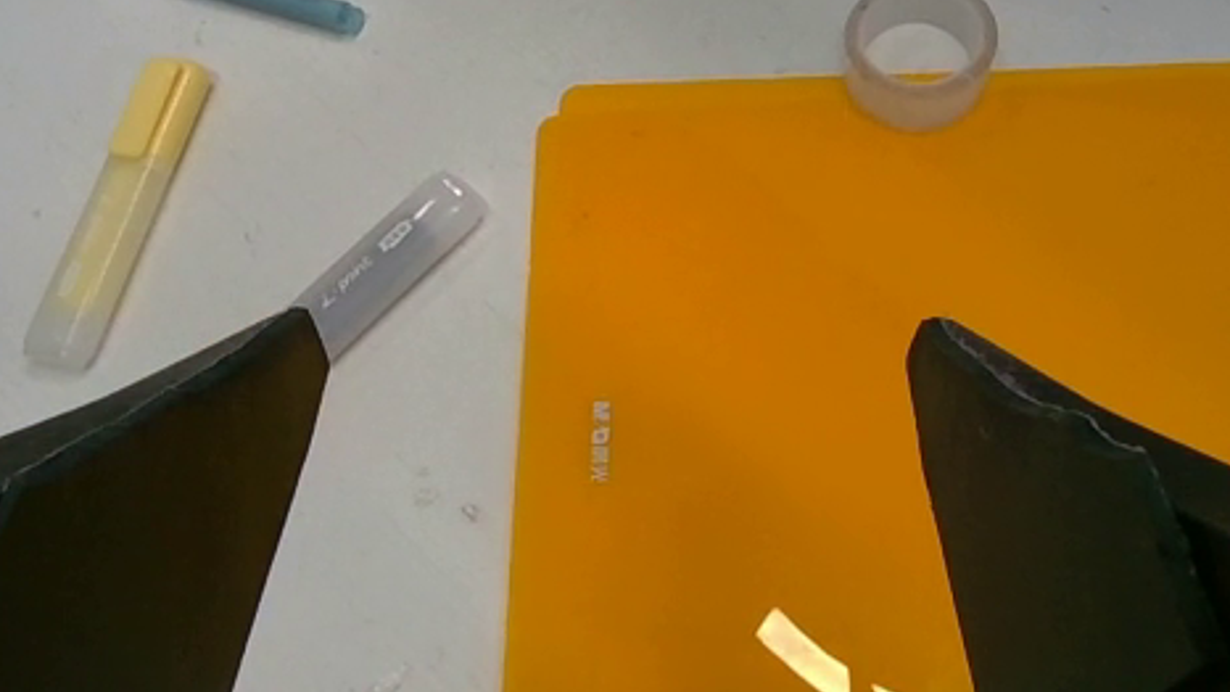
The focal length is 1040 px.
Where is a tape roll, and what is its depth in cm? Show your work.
Position in the image: (911, 1)
Edges: (845, 54), (993, 54)
Size in the image = 993 - 845 = 148 px
True size: about 4.7 cm
Distance from the camera = focal length * true size / size in the image = 1040 * 4.7 / 148 = 33.0 cm
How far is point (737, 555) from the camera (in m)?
0.291
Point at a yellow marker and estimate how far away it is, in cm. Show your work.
Position in the image: (172, 91)
Edges: (52, 366), (184, 61)
Size in the image = sqrt((184 - 52)^2 + (366 - 61)^2) = 332 px
True size: about 11.7 cm
Distance from the camera = focal length * true size / size in the image = 1040 * 11.7 / 332 = 36.7 cm
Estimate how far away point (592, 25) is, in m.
0.380
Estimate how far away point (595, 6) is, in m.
0.384
